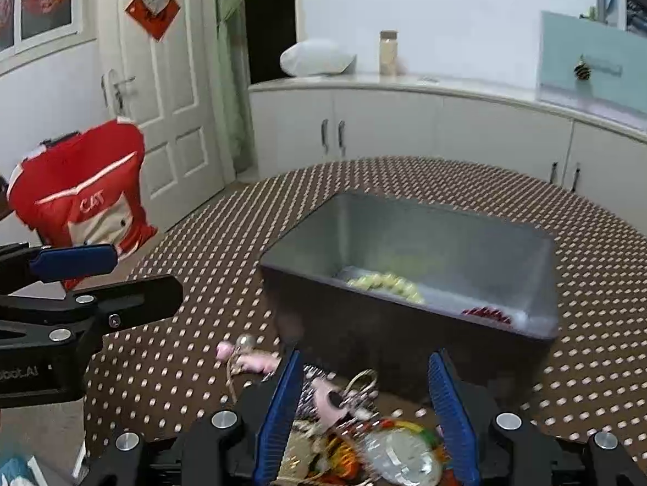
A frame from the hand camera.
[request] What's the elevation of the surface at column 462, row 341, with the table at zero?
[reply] Approx. 56 millimeters.
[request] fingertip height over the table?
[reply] Approx. 51 millimeters.
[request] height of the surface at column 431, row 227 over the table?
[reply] Approx. 51 millimeters.
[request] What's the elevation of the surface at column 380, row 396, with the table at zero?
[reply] Approx. 0 millimeters.
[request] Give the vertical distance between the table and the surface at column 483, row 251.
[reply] Approx. 43 millimeters.
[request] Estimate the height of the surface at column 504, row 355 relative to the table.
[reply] Approx. 54 millimeters.
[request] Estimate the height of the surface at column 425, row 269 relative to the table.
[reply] Approx. 19 millimeters.
